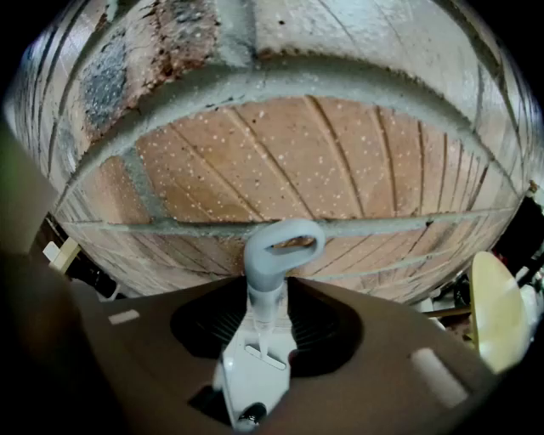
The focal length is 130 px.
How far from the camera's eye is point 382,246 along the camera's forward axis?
0.069 meters

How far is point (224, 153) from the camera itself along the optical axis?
44 mm

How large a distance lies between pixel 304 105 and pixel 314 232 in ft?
0.191

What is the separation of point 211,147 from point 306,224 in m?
0.057

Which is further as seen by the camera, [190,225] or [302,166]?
[190,225]

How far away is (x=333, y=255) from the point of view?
0.091 m

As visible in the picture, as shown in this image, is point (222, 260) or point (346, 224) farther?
point (222, 260)

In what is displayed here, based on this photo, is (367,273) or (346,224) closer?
(346,224)

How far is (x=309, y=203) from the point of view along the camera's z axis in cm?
5.5

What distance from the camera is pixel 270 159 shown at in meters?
0.044

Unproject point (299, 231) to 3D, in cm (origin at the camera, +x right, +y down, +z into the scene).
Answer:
(1.4, 0.8, 6.6)

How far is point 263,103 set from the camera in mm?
33

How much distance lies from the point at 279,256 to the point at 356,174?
2.28 inches

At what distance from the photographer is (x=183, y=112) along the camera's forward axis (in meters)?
0.034

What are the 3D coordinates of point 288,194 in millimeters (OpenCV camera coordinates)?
(7, -9, 53)

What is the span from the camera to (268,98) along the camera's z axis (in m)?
0.032

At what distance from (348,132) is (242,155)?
0.127ft

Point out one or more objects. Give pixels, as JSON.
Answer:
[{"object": "broom", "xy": [266, 293]}]
